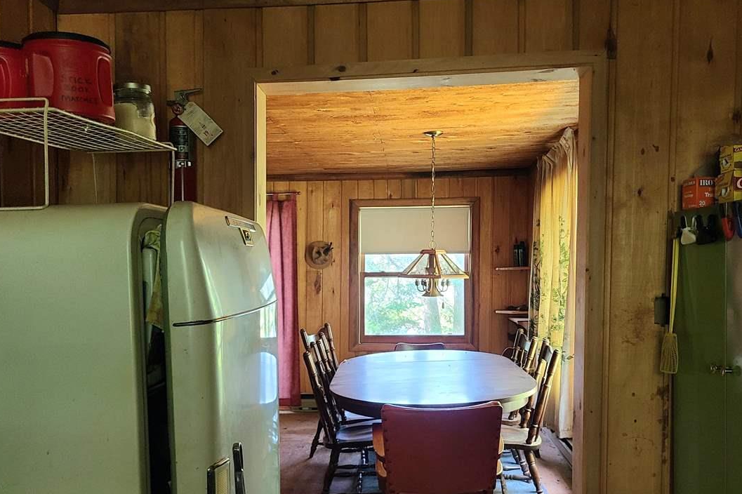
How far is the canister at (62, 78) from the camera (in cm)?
131.2
